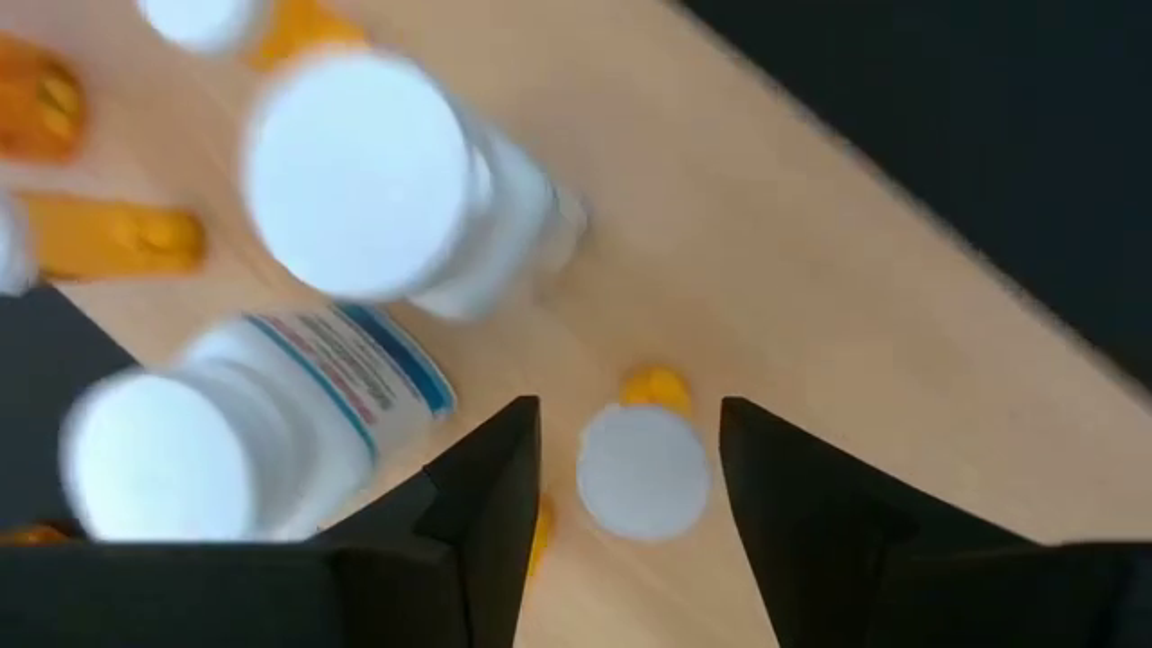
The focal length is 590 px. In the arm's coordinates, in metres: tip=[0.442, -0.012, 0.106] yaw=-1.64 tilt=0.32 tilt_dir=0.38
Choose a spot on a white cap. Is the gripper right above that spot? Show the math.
White cap: at (641, 470)
Going straight down, the gripper lands at: (635, 429)
Gap right in the image ≈ 0.001 m
Gap up in the image ≈ -0.007 m
Image right, in the arm's axes = (cos(yaw), sin(yaw)) = (cos(-1.64), sin(-1.64)) = (-0.069, -0.998)
Image up, in the arm's axes = (-sin(yaw), cos(yaw)) = (0.998, -0.069)
Move = gap right × image right + gap up × image up = 0.001 × (-0.069, -0.998) + (-0.007) × (0.998, -0.069) = (-0.007, -0.001) m
New position = tip + move = (0.442, -0.012) + (-0.007, -0.001) = (0.435, -0.013) m
Distance to move = √((-0.007)² + (-0.001)²) = 0.007 m
Lined up (within 0.02 m)? 0.007 < 0.02, so yes
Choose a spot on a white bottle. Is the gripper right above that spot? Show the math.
White bottle: at (222, 449)
Going straight down, the gripper lands at: (635, 429)
Gap right in the image ≈ -0.071 m
Gap up in the image ≈ -0.001 m
Image right, in the arm's axes = (cos(yaw), sin(yaw)) = (cos(-1.64), sin(-1.64)) = (-0.069, -0.998)
Image up, in the arm's axes = (-sin(yaw), cos(yaw)) = (0.998, -0.069)
Move = gap right × image right + gap up × image up = -0.071 × (-0.069, -0.998) + (-0.001) × (0.998, -0.069) = (0.004, 0.071) m
New position = tip + move = (0.442, -0.012) + (0.004, 0.071) = (0.446, 0.059) m
Distance to move = √(0.004² + 0.071²) = 0.071 m
Lined up (within 0.02 m)? 0.071 ≥ 0.02, so no
